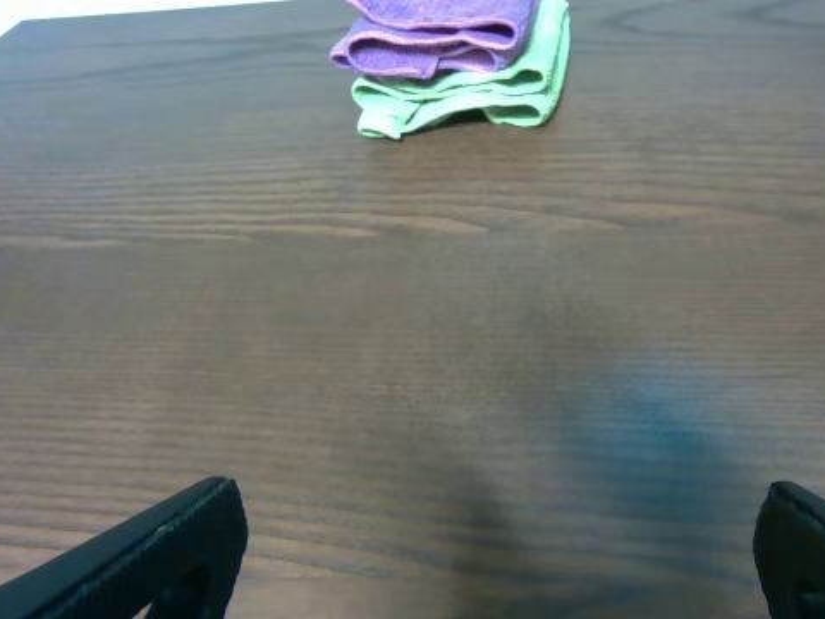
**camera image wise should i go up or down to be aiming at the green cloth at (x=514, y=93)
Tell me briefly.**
Needs to go up.

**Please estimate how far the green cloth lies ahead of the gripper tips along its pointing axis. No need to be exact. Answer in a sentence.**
It's 32cm.

